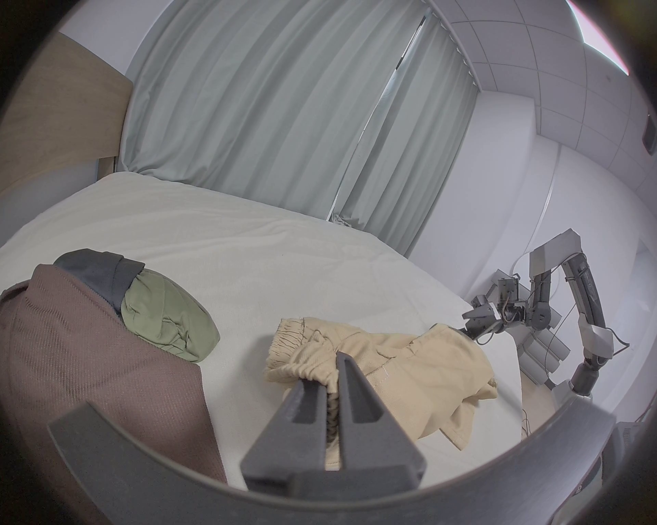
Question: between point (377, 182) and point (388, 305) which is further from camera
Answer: point (377, 182)

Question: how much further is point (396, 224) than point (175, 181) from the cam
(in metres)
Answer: 1.07

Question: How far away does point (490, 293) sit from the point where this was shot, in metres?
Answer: 1.70

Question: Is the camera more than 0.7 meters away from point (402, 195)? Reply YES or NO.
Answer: YES

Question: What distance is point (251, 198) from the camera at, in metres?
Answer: 1.03

